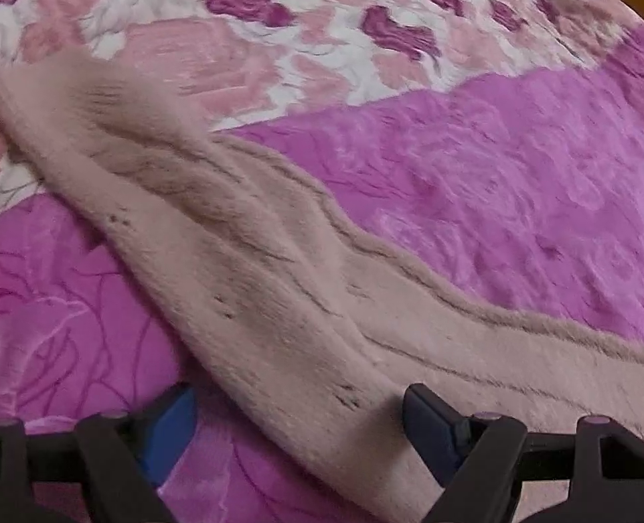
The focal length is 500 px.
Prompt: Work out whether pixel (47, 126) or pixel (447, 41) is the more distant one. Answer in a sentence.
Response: Pixel (447, 41) is deeper.

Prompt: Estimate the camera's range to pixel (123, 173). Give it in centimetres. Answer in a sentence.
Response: The camera is 18.9 cm from pixel (123, 173).

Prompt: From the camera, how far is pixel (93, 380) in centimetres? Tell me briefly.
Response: About 13.6 cm.

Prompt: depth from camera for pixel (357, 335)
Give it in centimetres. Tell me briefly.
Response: Maybe 18.4 cm.

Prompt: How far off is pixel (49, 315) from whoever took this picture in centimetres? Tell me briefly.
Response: Around 14.2 cm.

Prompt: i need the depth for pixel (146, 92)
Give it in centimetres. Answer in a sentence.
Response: That's 21.3 cm.

